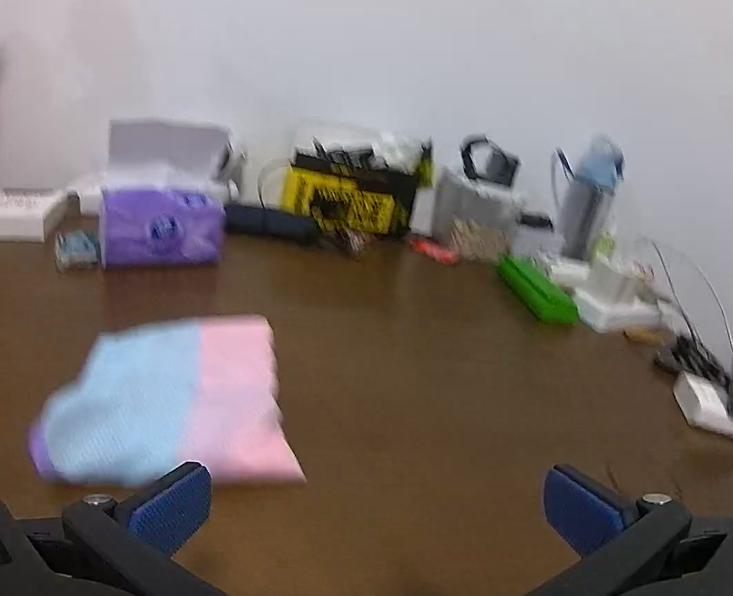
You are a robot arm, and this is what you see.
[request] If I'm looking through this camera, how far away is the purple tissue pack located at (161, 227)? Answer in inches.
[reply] 20.2in
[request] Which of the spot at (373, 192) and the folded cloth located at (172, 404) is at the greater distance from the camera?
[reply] the spot at (373, 192)
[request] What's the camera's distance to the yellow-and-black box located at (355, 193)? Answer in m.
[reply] 0.740m
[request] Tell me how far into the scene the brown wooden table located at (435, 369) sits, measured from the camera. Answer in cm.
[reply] 46.1cm
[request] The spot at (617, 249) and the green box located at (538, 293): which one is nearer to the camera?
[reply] the green box located at (538, 293)
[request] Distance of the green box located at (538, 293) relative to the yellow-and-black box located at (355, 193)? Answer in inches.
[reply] 11.6in
